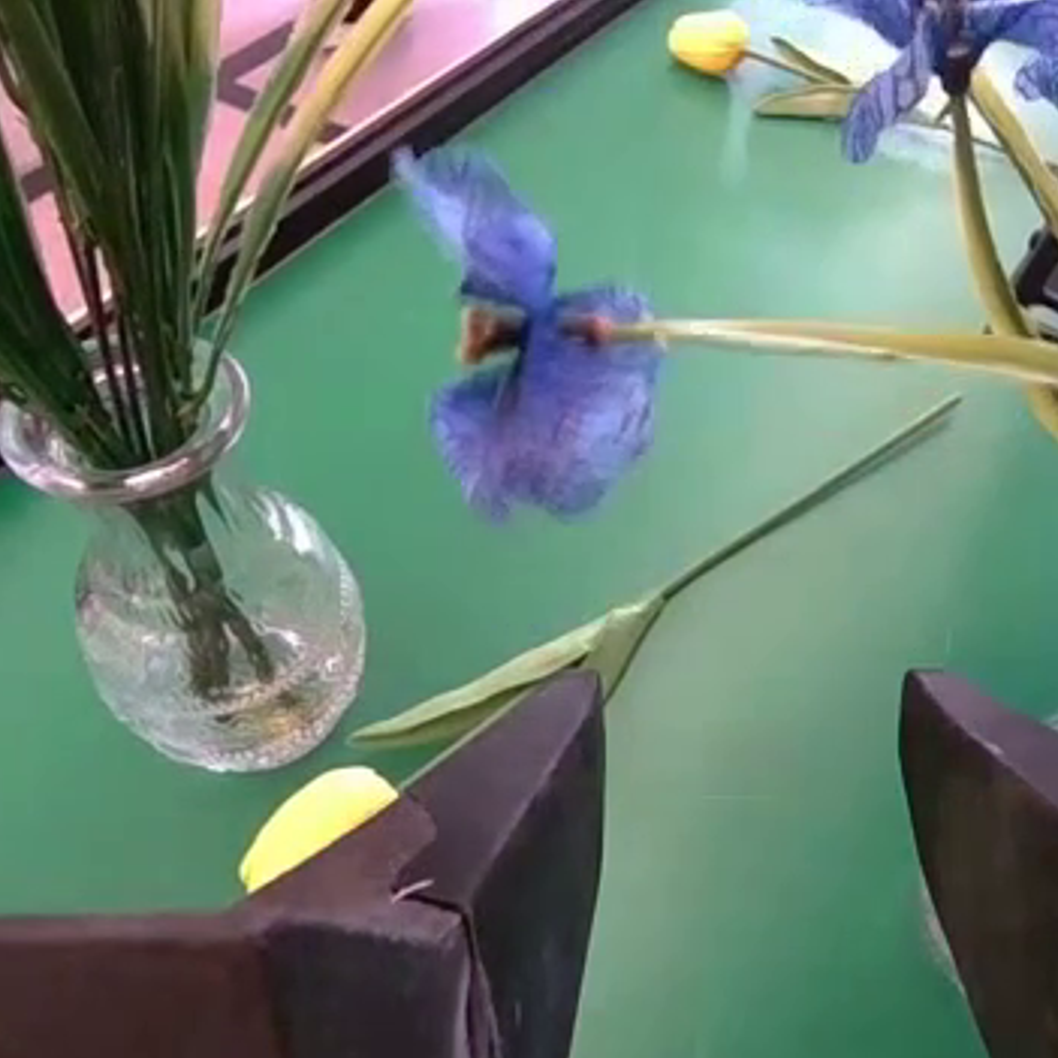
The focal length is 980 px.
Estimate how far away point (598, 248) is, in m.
0.47
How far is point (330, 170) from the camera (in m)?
0.47
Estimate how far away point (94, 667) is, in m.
0.26
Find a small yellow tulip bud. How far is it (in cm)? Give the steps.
Position in the image: (703, 52)
Edge pixels: (667, 42), (746, 42)
Size in the image = 746 − 667 = 79 px
Physical size ≈ 4.6 cm
Depth = focal length × physical size ÷ size in the image = 980 × 4.6 ÷ 79 = 57.1 cm
